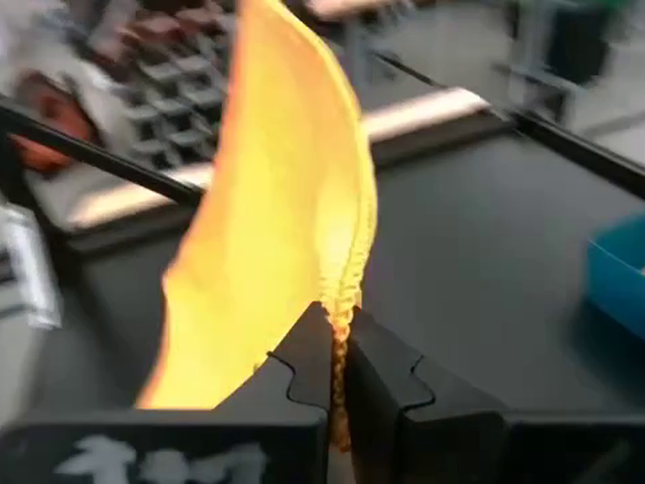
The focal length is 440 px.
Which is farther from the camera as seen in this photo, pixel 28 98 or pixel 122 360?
pixel 28 98

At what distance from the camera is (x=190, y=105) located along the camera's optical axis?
198.8cm

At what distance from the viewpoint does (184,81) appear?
6.342 feet

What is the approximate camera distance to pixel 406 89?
280.1 cm

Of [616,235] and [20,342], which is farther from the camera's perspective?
[20,342]

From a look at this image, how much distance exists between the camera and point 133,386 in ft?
1.33

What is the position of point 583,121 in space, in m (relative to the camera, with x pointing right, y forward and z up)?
(1.330, 2.327, 0.615)

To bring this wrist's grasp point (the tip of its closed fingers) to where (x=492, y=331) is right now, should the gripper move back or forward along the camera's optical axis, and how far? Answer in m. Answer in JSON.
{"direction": "forward", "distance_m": 0.305}

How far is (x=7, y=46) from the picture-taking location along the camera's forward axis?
3.89m

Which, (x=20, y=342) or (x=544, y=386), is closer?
(x=544, y=386)

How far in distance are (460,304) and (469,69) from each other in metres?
2.84

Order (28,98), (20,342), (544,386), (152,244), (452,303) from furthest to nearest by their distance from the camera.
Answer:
(28,98) → (20,342) → (152,244) → (452,303) → (544,386)

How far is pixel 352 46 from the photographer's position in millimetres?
2421

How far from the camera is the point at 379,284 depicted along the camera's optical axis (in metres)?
0.48

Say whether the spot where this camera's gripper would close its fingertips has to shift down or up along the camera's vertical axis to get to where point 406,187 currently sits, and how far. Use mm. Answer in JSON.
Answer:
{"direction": "up", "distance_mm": 94}

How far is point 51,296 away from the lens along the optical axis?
0.50 metres

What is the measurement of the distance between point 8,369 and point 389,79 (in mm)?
2638

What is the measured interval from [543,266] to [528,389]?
154 millimetres

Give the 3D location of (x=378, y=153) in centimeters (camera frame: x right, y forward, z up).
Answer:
(8.3, 66.8, 13.3)

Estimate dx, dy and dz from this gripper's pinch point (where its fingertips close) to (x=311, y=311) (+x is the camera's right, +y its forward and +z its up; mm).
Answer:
(-4, -12, 4)

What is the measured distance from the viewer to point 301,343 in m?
0.08

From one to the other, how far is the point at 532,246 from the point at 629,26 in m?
3.61

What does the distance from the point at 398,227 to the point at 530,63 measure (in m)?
2.66

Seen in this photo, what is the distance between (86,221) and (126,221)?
0.07 m

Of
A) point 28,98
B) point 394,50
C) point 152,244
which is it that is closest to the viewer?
point 152,244

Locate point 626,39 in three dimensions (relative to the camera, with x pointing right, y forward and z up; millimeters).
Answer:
(2065, 3128, 1379)

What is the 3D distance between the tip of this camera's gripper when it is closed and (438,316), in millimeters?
349
